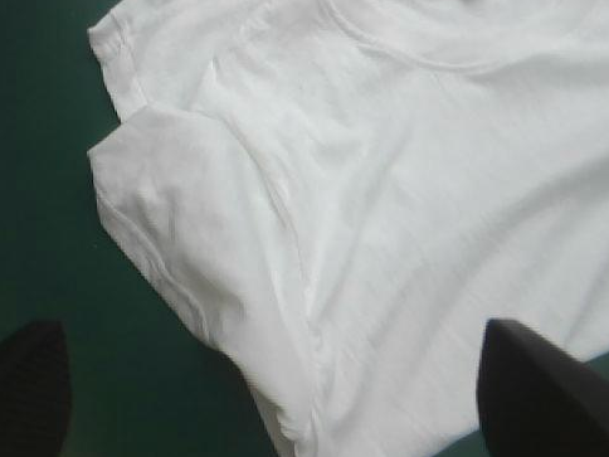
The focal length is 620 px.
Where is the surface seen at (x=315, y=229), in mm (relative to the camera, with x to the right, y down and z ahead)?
(6, 1, 341)

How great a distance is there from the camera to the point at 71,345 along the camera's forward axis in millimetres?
336

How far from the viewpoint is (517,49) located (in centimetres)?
37.5

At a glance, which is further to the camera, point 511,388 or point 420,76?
point 420,76

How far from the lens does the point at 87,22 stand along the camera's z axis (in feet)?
1.19

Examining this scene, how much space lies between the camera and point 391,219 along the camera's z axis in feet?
1.15

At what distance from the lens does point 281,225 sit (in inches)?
13.30

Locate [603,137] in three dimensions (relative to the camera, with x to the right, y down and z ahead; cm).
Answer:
(17.2, -5.3, 36.9)

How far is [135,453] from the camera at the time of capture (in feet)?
1.08

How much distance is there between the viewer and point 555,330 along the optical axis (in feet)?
1.15

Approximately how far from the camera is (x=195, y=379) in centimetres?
33.8

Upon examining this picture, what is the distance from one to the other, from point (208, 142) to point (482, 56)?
0.17 metres

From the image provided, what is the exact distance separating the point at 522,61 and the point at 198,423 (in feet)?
0.91

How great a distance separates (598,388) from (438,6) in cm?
32.8

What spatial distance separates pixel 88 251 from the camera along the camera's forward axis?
1.133 ft

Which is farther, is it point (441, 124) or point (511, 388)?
point (441, 124)

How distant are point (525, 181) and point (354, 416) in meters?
0.16

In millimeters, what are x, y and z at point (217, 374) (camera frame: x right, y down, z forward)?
(-47, 79, 339)

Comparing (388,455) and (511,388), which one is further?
(388,455)

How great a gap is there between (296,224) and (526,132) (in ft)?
0.48

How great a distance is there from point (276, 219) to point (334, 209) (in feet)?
0.11
